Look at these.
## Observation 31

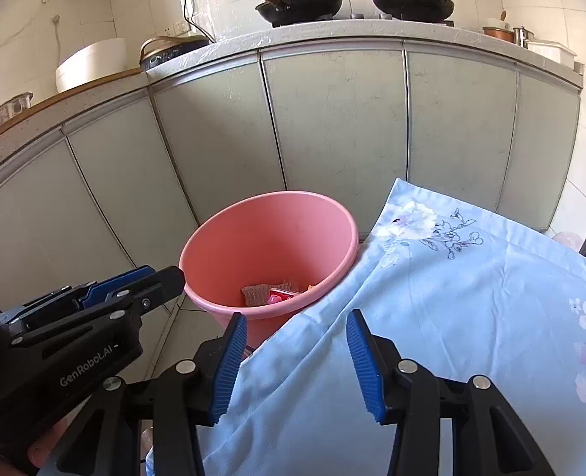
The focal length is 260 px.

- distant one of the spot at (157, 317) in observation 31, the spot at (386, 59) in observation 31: the spot at (157, 317) in observation 31
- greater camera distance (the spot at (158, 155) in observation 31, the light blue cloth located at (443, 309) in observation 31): the spot at (158, 155) in observation 31
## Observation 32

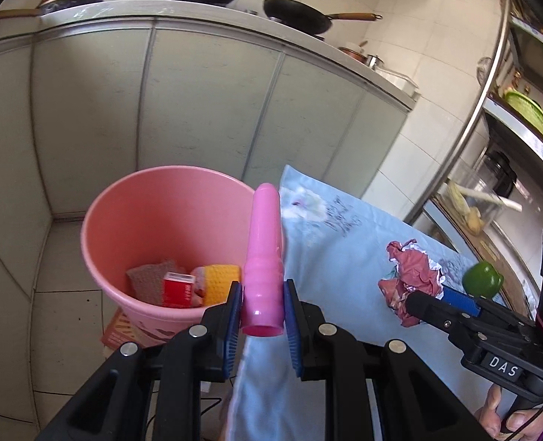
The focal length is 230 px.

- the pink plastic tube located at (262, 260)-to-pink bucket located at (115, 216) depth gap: 0.119 metres
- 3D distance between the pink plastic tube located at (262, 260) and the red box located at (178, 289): 0.201 metres
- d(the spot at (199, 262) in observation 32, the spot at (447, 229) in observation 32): 0.662 metres
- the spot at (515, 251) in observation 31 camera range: 0.229 metres
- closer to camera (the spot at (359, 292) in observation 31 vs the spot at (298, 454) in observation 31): the spot at (298, 454) in observation 31
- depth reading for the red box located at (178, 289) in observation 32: 0.274 metres
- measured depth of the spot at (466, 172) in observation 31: 0.712 metres
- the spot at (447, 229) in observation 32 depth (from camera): 0.534 metres
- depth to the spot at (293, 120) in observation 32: 0.779 metres
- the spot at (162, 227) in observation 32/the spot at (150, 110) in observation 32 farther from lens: the spot at (150, 110) in observation 32
